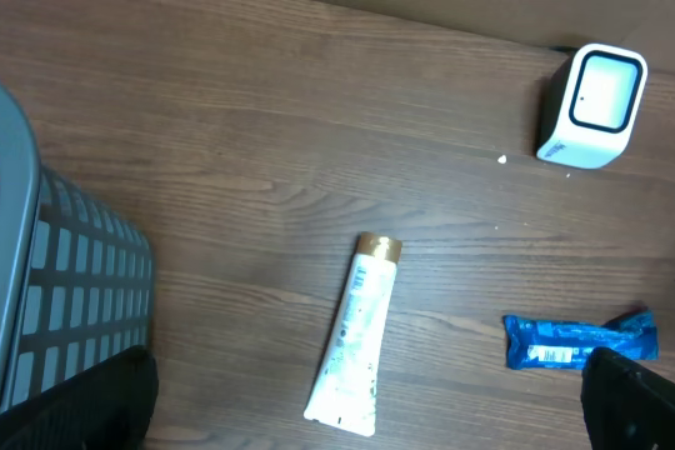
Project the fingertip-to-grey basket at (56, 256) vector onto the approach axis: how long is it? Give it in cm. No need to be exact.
14 cm
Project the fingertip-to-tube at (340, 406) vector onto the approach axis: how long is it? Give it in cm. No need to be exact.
23 cm
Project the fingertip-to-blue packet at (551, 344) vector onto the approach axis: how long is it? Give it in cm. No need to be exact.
28 cm
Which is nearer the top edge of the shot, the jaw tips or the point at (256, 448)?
the jaw tips
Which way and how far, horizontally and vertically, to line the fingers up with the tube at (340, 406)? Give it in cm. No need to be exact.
2 cm left, 29 cm down
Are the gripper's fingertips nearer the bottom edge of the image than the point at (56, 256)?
yes
